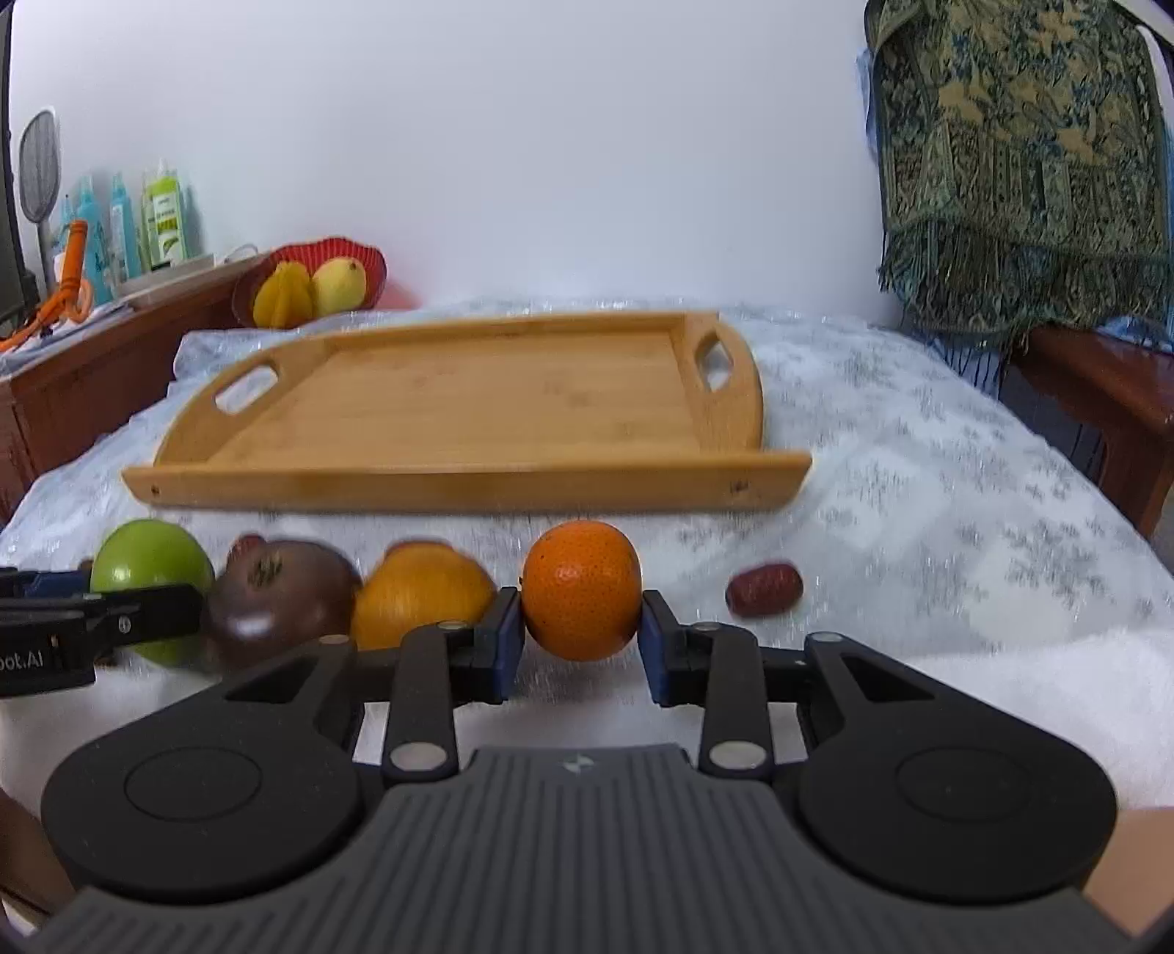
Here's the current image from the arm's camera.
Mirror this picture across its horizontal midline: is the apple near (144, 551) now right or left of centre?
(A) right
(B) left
(B) left
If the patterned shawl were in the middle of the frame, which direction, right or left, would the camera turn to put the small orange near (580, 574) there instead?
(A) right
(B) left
(B) left
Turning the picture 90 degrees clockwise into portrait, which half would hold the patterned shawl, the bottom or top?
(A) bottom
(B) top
(A) bottom
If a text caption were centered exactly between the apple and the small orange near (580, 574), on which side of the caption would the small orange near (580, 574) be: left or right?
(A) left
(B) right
(B) right
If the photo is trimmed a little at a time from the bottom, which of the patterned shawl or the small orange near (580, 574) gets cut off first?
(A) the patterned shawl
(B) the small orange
(B) the small orange
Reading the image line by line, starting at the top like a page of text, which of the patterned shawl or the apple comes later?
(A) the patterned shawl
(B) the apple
(B) the apple
